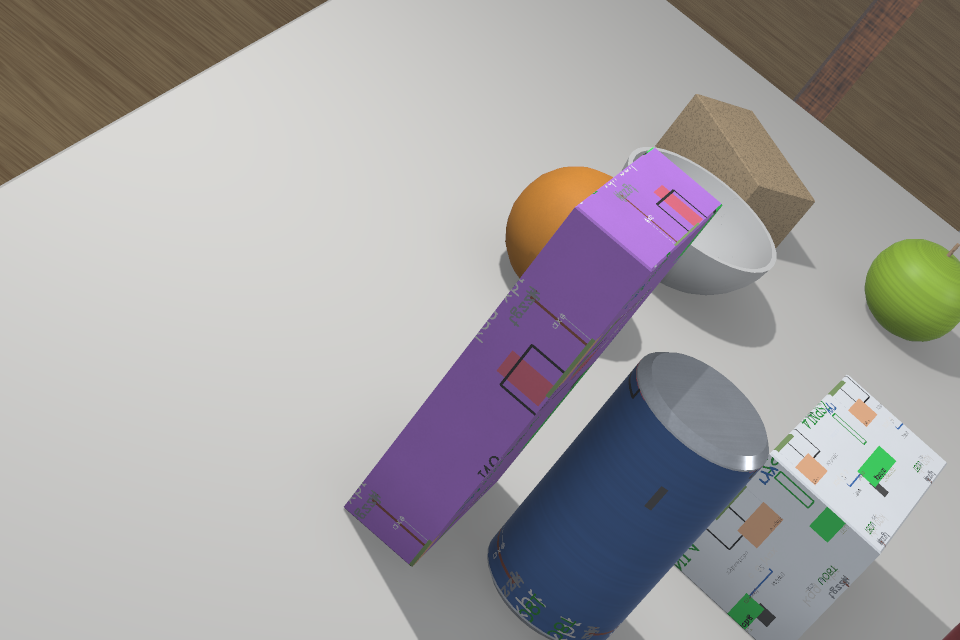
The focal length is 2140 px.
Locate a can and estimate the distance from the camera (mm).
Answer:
[627,498], 865 mm

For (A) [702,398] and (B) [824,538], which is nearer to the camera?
(A) [702,398]

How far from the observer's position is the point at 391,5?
1.294m

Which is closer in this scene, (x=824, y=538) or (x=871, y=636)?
(x=824, y=538)

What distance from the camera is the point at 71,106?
256.7 cm

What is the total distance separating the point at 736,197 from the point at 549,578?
0.431m

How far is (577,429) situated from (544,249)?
0.243 m

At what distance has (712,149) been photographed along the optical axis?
132.2cm

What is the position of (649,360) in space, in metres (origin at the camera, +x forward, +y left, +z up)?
(0.876, -0.069, -0.017)

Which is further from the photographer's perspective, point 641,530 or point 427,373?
point 427,373

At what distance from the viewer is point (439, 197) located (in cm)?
114.7

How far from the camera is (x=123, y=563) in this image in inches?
31.24

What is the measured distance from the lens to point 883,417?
106.7cm

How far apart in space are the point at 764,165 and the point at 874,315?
0.122m

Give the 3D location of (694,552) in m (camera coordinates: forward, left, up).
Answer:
(1.002, -0.101, -0.109)

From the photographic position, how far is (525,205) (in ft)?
3.613

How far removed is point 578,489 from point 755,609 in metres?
0.160

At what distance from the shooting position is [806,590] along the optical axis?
98.2 cm
